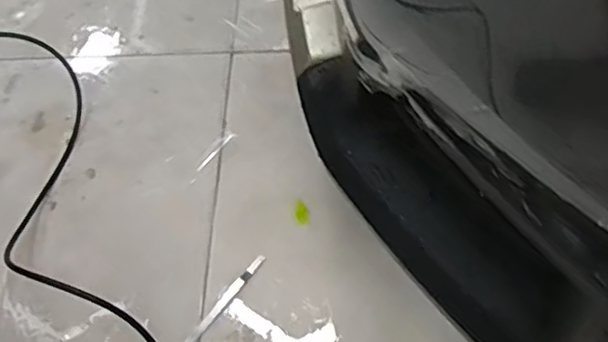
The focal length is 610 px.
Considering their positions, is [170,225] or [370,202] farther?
[170,225]

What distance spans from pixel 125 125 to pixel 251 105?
0.198 m

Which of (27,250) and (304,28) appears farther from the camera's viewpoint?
(27,250)

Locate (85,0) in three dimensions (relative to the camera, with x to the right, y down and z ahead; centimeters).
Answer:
(-38.0, -29.6, 105.0)

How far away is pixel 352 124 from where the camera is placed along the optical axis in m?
0.549

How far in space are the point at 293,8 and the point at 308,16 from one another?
0.033m

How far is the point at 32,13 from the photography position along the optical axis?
1.066m

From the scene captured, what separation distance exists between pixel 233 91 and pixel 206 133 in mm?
83

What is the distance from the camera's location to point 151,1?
1.066 metres

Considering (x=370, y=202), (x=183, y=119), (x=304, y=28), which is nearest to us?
(x=370, y=202)

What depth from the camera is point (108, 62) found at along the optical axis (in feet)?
3.254

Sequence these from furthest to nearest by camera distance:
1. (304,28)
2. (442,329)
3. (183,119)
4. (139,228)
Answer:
(183,119), (139,228), (442,329), (304,28)

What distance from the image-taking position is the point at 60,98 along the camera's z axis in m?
0.956

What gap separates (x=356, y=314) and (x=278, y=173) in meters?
0.223

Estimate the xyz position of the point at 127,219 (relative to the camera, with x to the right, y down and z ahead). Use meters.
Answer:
(-0.249, 0.068, 0.856)

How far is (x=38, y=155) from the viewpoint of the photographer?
0.914 metres

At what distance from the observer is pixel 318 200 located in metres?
0.841

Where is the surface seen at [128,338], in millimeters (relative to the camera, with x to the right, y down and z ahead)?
(-224, 214, 779)

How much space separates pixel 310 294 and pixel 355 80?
360 mm

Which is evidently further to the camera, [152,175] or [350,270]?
[152,175]

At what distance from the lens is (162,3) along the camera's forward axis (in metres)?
1.073

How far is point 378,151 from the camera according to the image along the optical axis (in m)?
0.545

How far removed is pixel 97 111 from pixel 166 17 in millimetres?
226
